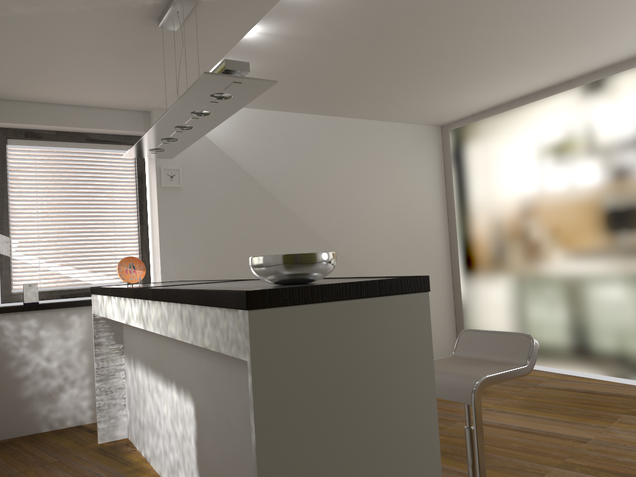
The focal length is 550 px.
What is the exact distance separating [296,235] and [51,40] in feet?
9.29

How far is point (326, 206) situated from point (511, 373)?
3756mm

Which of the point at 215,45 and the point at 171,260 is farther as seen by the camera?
the point at 171,260

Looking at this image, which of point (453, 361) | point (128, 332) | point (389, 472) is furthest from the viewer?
point (128, 332)

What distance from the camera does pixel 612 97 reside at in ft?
15.6

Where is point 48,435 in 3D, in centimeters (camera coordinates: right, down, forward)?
(-210, 153, 429)

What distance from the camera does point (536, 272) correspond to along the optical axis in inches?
216

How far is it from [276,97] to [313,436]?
397cm

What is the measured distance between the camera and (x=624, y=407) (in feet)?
13.4

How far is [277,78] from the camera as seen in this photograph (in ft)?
15.0

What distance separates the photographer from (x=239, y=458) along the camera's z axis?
7.09ft

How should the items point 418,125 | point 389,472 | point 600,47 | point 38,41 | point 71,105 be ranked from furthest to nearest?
point 418,125, point 71,105, point 600,47, point 38,41, point 389,472

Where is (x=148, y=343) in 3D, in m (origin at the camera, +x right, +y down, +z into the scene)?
(-1.06, 0.65, 3.43)

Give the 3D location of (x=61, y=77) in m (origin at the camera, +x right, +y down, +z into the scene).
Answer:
(-1.87, -1.17, 4.01)

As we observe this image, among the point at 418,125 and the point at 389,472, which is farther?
the point at 418,125

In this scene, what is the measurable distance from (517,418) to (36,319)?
3.77m

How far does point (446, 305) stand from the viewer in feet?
21.2

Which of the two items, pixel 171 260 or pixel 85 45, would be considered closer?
pixel 85 45

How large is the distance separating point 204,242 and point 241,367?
3063 mm

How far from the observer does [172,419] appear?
2994mm

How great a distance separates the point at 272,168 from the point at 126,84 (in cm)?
166

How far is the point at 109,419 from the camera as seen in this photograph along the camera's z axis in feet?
13.2

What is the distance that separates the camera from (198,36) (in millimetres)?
3451
